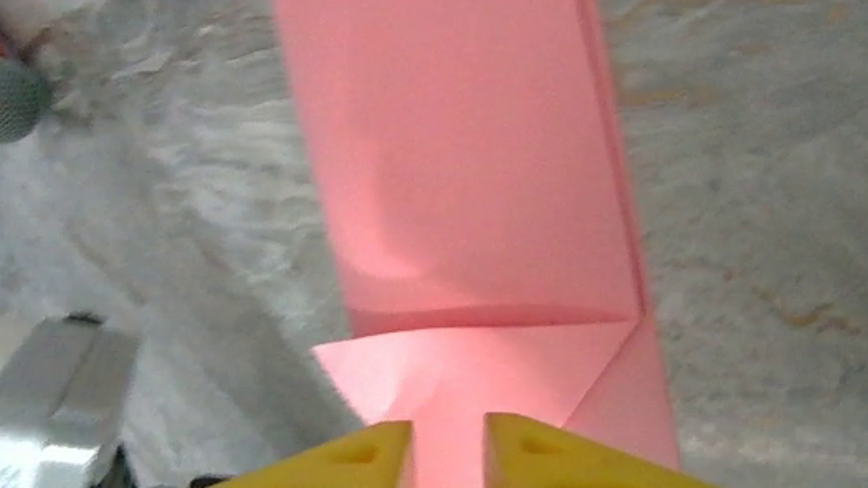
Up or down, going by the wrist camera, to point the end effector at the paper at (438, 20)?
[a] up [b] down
[a]
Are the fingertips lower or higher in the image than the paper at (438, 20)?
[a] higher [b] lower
[b]
